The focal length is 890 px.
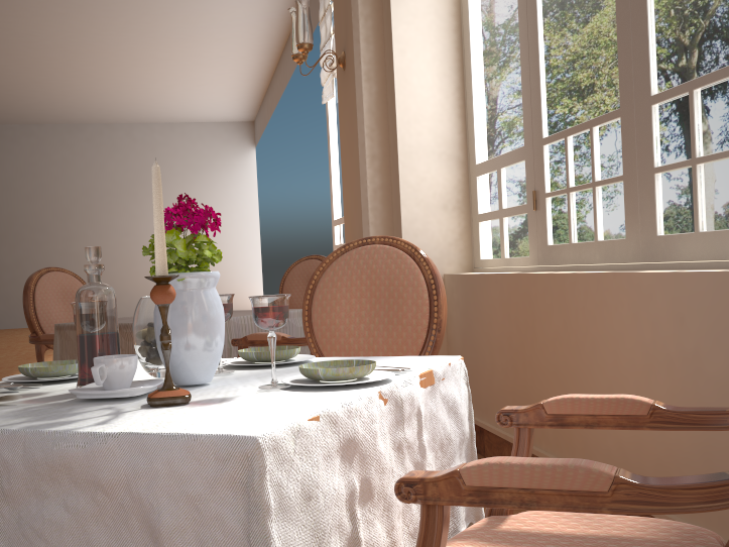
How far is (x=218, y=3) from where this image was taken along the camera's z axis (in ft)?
34.5

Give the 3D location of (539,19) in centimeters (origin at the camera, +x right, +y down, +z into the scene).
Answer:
(68, -98, 344)

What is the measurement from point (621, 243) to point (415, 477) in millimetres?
1999

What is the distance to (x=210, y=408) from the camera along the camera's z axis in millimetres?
1163

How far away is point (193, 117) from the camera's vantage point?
58.8ft

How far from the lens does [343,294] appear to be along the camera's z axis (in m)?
2.29

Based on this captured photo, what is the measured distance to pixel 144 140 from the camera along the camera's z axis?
18.3 m

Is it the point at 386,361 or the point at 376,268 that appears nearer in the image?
the point at 386,361

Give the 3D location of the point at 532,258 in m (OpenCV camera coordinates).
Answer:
(0.68, -0.06, 3.60)

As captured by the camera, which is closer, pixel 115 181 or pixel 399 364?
pixel 399 364

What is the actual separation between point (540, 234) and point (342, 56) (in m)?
1.78

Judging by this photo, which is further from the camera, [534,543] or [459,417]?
[459,417]

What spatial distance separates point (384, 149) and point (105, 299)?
3.21 m

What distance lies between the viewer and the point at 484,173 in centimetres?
414

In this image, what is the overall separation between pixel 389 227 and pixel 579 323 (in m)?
1.79

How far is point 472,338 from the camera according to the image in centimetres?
395

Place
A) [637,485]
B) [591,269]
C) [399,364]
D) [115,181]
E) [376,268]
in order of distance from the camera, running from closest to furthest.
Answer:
[637,485] < [399,364] < [376,268] < [591,269] < [115,181]

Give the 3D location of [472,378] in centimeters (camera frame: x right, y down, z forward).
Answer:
(48, 47, 399)

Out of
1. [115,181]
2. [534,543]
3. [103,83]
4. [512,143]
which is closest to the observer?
[534,543]

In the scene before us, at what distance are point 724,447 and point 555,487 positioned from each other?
129 centimetres

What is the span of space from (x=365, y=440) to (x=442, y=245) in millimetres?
3214

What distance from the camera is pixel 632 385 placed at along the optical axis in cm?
251

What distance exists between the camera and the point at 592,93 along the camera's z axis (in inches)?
119
